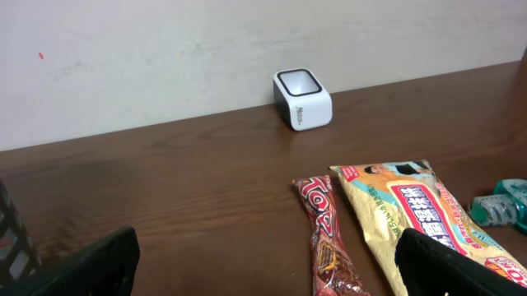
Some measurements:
In camera coordinates, the bottle has a depth of 28.6cm.
The gripper's vertical error to the red snack packet, expressed in its own frame, is 13.6cm down.
In this image, the bottle sits on the gripper's right.
The horizontal offset in the image from the tool tip to the red snack packet is 6.4cm to the right.
To be level with the red snack packet, the gripper must still advance 8.7cm.
